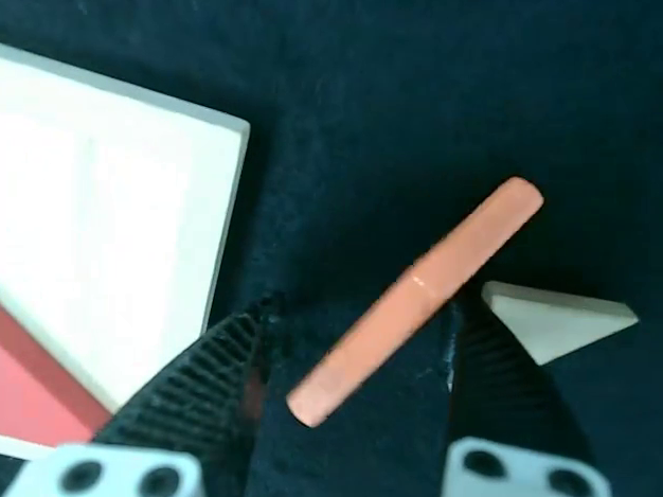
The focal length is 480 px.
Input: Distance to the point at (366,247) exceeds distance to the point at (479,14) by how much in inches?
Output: 1.0 inches
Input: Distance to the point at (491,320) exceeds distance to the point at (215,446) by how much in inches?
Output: 1.1 inches
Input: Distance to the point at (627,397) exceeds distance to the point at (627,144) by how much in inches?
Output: 1.3 inches
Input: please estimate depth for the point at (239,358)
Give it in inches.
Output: 4.0 inches
